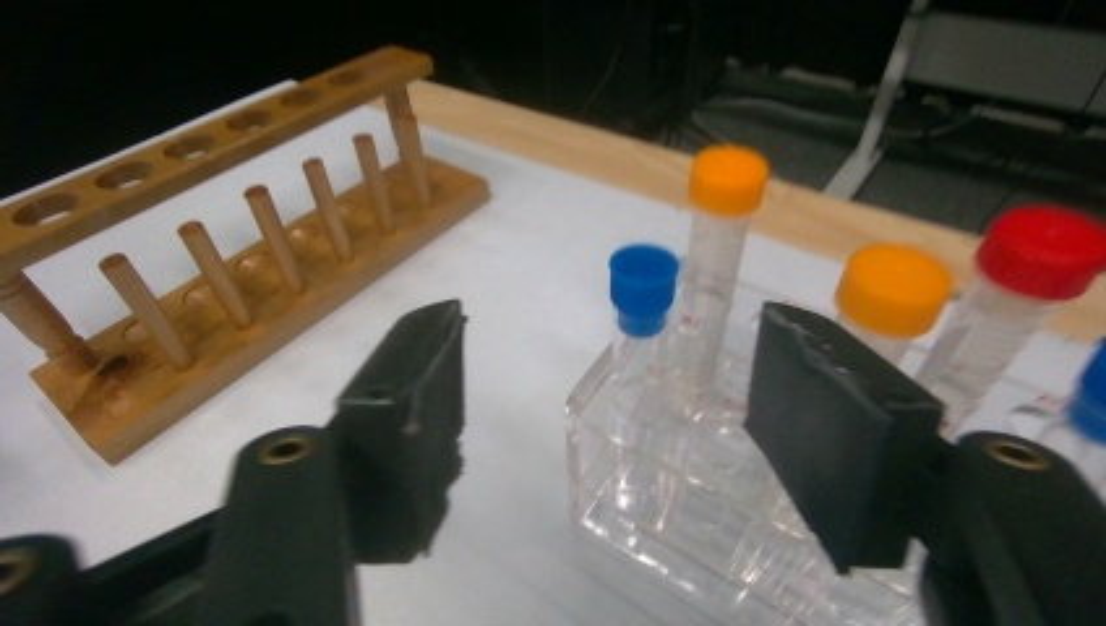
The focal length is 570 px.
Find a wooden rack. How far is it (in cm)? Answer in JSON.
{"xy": [123, 379], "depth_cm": 24.8}
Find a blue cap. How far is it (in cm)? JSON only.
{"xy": [642, 264], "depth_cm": 13.6}
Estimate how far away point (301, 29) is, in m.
1.115
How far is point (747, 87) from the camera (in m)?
1.904
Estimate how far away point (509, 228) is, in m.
0.345
